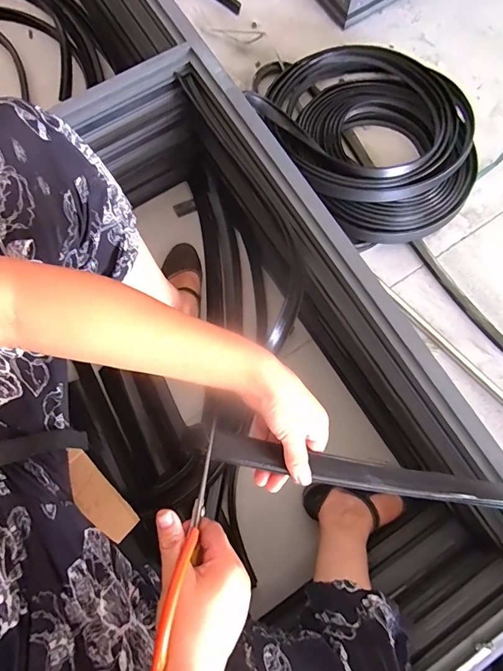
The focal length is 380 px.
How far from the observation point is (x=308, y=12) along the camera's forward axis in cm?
101.7

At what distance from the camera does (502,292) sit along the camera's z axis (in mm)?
886

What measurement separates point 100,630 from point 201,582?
0.127 meters

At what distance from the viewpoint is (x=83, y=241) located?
1.643 feet

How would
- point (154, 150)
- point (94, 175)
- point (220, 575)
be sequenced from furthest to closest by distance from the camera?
point (154, 150), point (94, 175), point (220, 575)

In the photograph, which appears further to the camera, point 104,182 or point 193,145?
point 193,145

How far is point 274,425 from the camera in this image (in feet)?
1.148

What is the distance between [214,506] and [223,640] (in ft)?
1.471

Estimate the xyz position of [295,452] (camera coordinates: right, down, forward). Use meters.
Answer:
(0.043, 0.113, 0.371)

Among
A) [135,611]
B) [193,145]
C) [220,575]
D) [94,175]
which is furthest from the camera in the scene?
[193,145]

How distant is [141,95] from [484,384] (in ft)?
2.957

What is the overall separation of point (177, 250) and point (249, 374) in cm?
60.2

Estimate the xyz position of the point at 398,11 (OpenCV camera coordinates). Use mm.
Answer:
(391, -862, 1021)

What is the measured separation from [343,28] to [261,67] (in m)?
0.242

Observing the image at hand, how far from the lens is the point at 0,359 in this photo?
0.397 meters

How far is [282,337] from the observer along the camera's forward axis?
636 mm

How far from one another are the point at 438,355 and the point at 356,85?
675 millimetres

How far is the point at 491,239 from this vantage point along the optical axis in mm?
905

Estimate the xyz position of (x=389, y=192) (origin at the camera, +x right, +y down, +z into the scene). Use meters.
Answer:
(0.303, -0.315, 0.845)

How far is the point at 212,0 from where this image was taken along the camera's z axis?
101.7 centimetres

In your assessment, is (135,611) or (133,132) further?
(133,132)

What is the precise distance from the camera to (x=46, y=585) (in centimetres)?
34.9
